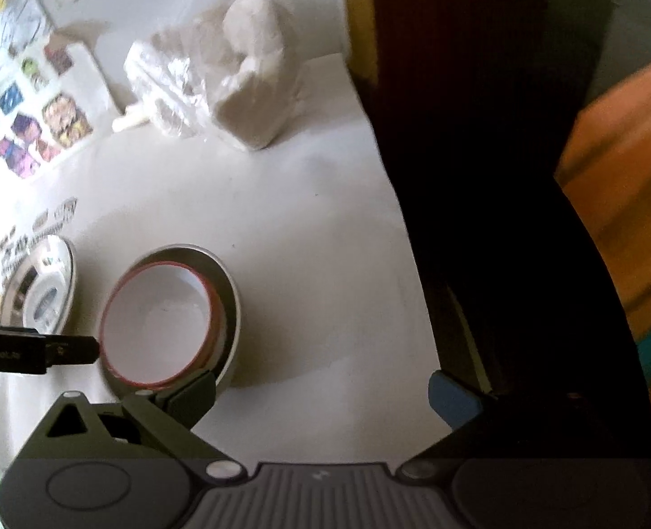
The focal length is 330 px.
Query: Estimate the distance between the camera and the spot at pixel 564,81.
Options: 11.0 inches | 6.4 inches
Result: 11.0 inches
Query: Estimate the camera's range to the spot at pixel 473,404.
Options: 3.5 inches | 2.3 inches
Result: 3.5 inches
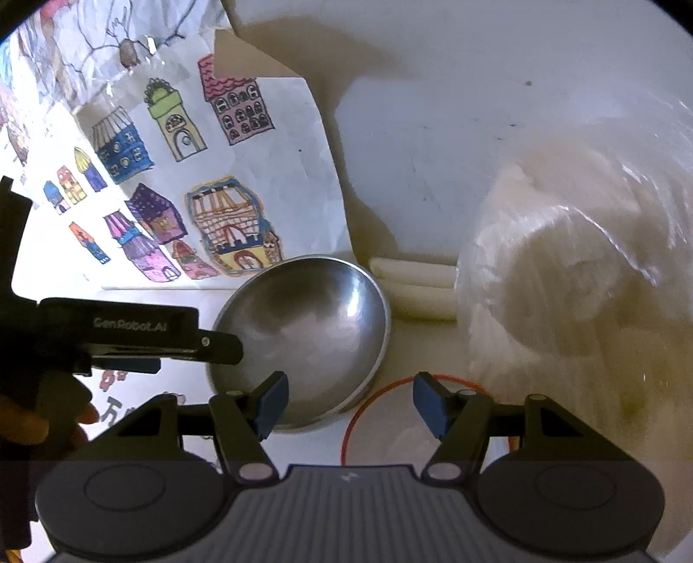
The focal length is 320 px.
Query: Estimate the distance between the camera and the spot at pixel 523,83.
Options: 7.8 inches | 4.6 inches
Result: 4.6 inches
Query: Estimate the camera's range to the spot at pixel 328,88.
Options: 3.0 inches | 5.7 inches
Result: 5.7 inches
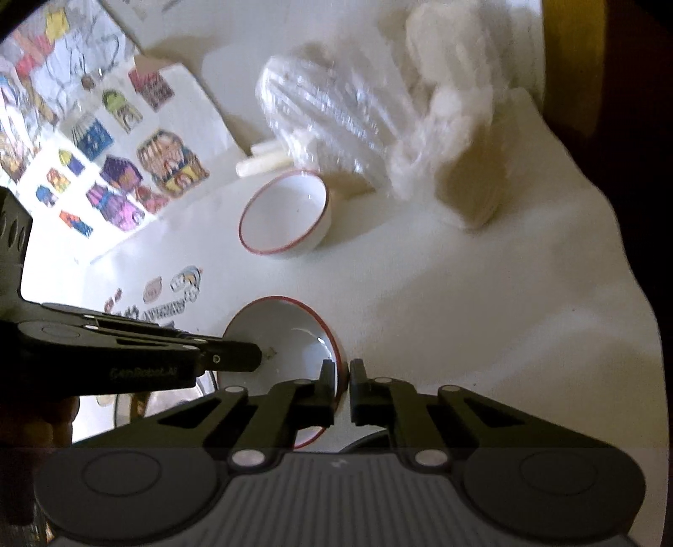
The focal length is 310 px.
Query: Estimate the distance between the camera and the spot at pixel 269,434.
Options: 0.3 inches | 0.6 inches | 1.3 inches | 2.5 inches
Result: 2.5 inches
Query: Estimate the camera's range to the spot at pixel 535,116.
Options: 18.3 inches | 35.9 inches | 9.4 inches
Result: 9.4 inches
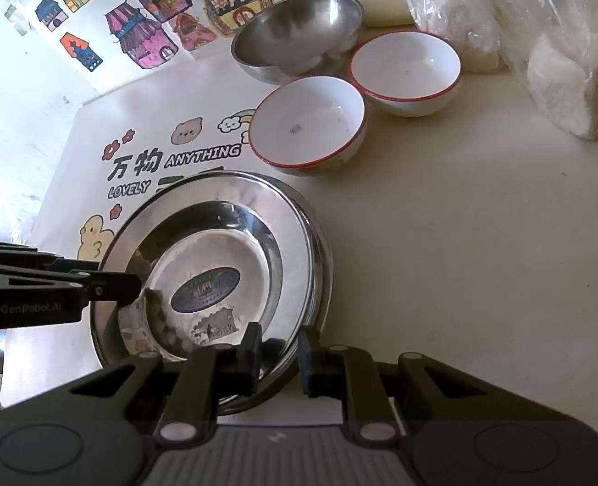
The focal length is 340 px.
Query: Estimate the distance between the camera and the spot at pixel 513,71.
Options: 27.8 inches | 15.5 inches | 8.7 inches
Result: 8.7 inches
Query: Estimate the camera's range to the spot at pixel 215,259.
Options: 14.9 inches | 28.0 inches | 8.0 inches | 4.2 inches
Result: 8.0 inches
